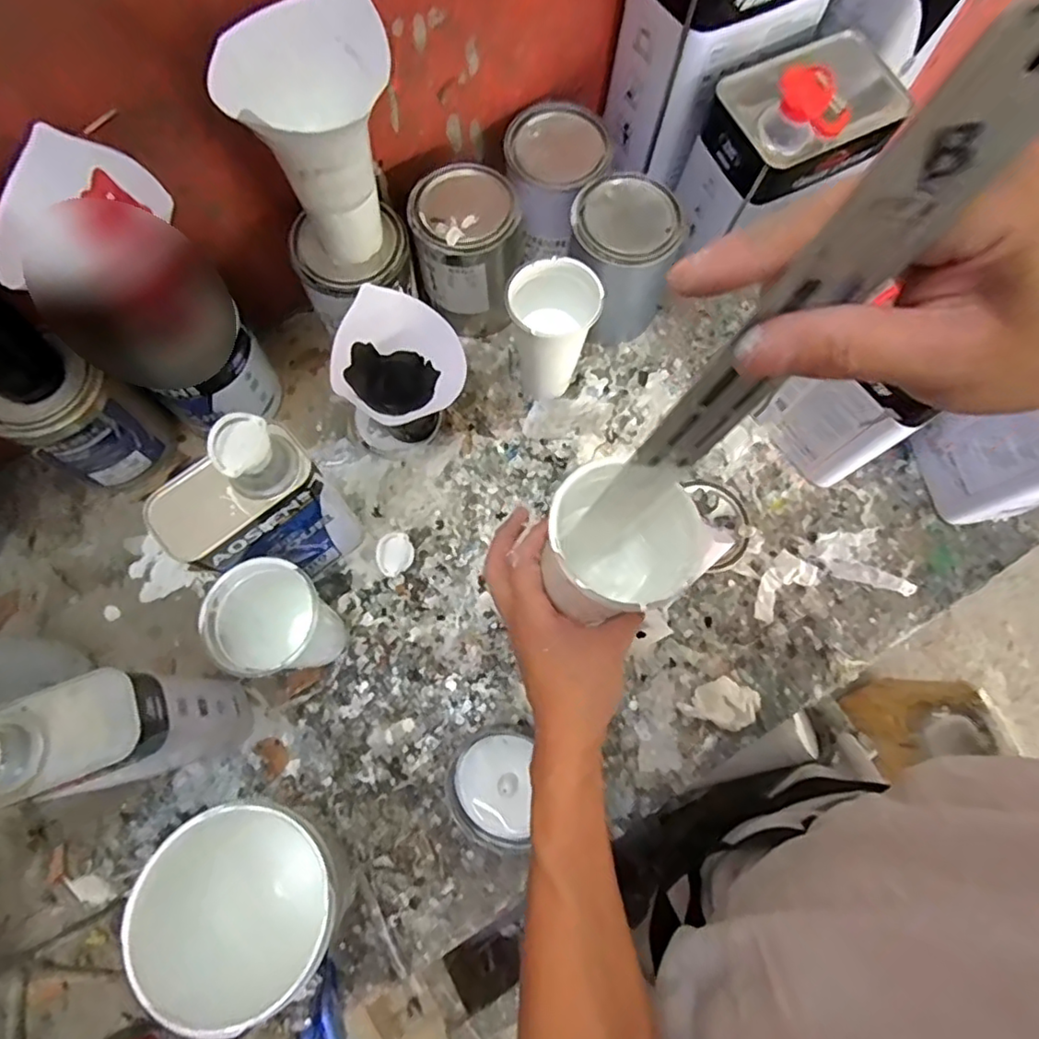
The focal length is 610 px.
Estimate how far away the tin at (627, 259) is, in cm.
63.3
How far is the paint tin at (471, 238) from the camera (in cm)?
63.0
